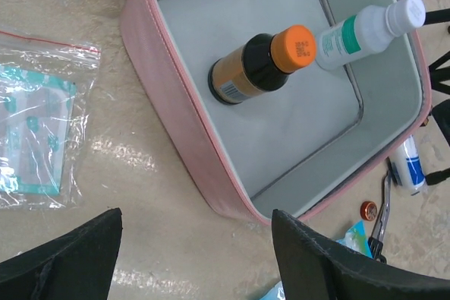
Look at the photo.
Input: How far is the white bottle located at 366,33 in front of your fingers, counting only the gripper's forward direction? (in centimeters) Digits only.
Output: 19.9
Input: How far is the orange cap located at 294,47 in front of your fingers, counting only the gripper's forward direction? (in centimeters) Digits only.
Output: 11.0
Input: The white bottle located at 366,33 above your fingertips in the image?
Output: yes
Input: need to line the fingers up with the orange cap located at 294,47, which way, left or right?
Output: right
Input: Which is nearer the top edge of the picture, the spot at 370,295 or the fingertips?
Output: the fingertips
